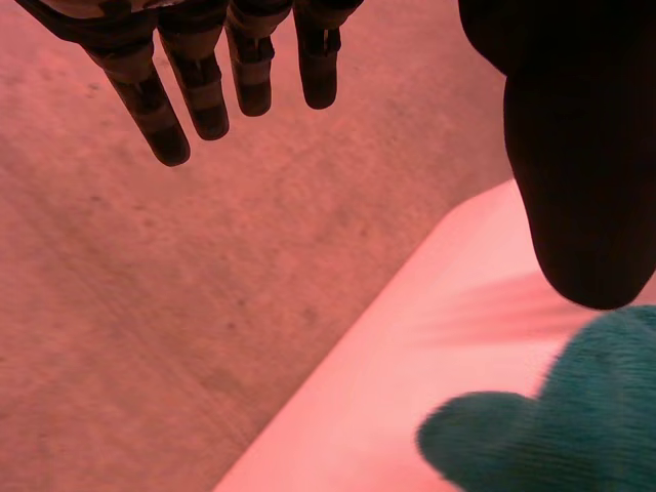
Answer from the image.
Would you say the point at column 253, row 185 sits under 60 inches away from the camera? (yes/no)
Answer: Yes
Tell me how far it is between the point at column 349, row 132 and the point at column 88, row 197. Reply in plain English.
Answer: The point at column 88, row 197 lies at a distance from the point at column 349, row 132 of about 19.6 inches.
Checking: how far is the point at column 88, row 197 from my camera right now? Reply in plain English.
Answer: From where the picture was taken, the point at column 88, row 197 is about 22.8 inches away.
